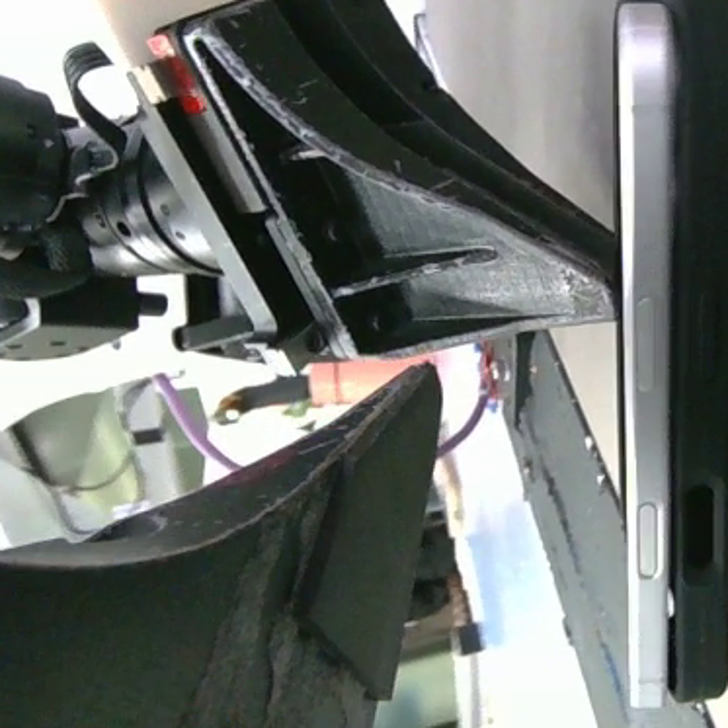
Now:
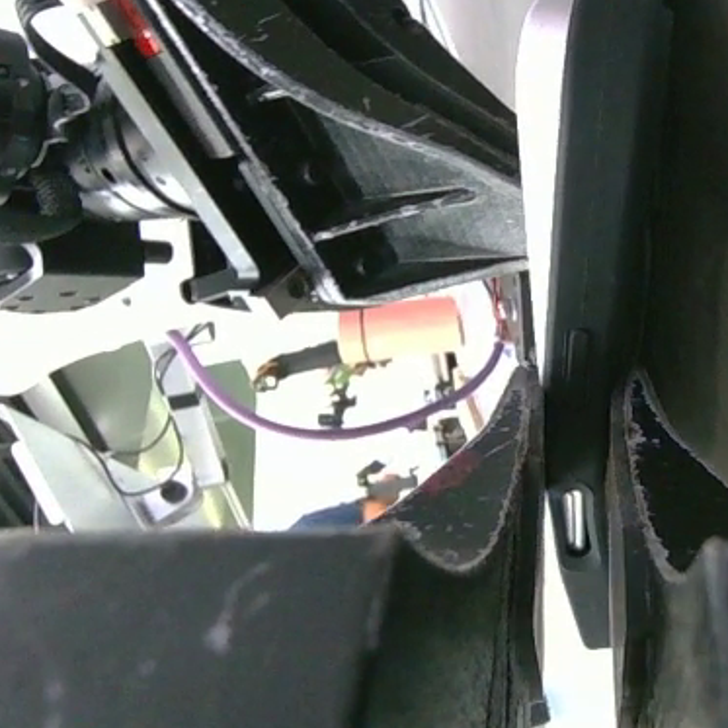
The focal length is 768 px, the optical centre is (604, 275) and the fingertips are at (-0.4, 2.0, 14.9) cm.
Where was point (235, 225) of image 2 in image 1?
[257, 279]
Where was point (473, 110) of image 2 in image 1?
[498, 172]
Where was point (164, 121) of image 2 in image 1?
[199, 177]
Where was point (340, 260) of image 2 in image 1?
[356, 316]
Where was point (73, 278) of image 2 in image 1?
[68, 329]
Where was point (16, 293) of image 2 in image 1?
[6, 342]
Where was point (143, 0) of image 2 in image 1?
[192, 63]
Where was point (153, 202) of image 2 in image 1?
[167, 255]
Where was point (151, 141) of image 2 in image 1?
[182, 196]
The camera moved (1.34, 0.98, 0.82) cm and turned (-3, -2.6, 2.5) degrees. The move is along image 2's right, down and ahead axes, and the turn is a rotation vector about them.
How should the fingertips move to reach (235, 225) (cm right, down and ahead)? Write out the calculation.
Match in image 1: (257, 279)
Lens distortion: small
Corrected for the turn = (257, 279) rotated by (3, 2.6, -2.5) degrees = (298, 253)
Shift in x = 298 - 235 = 63 px
Pixels from centre = 298 - 604 = -306 px
Depth = (focal length * move right - pixels from centre * move ahead) / shift = (768 * 1.34 - (-306) * 0.82) / 63 = (1029.12 - (-250.92)) / 63 = 1280.04 / 63 = 20.3 cm
Right of the camera = (x - centre x) * depth / focal length = (235 - 604) * 20.3 / 768 = -9.8 cm
Down from the camera = (y - centre y) * depth / focal length = (225 - 275) * 20.3 / 768 = -1.3 cm
From the fingertips = (right, down, depth) - fingertips = (-9.8, -1.3, 20.3) - (-0.4, 2.0, 14.9) = (-9.4, -3.3, 5.4) cm
Between the fingers? no
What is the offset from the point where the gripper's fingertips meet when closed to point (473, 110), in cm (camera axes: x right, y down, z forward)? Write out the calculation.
Match in image 1: (498, 172)
Lens distortion: small
Corrected for the turn = (498, 172) rotated by (3, 2.6, -2.5) degrees = (527, 135)
Shift in x = 527 - 473 = 54 px
Pixels from centre = 527 - 604 = -77 px
Depth = (focal length * move right - pixels from centre * move ahead) / shift = (768 * 1.34 - (-77) * 0.82) / 54 = (1029.12 - (-63.14)) / 54 = 1092.26 / 54 = 20.2 cm
Right of the camera = (x - centre x) * depth / focal length = (473 - 604) * 20.2 / 768 = -3.4 cm
Down from the camera = (y - centre y) * depth / focal length = (110 - 275) * 20.2 / 768 = -4.3 cm
From the fingertips = (right, down, depth) - fingertips = (-3.4, -4.3, 20.2) - (-0.4, 2.0, 14.9) = (-3.0, -6.3, 5.3) cm
Between the fingers? no
